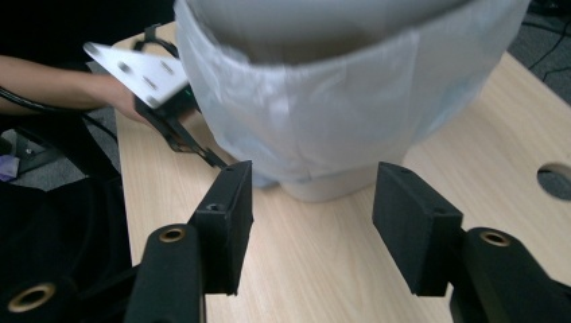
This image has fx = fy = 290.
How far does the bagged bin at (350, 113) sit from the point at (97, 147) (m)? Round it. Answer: ~0.62 m
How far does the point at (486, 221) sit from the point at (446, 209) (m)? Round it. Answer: ~0.33 m
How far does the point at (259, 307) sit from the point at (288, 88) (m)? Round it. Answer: ~0.26 m
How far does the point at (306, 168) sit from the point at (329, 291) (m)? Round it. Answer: ~0.17 m
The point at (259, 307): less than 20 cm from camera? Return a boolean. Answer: false
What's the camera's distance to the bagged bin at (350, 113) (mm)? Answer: ~171 mm
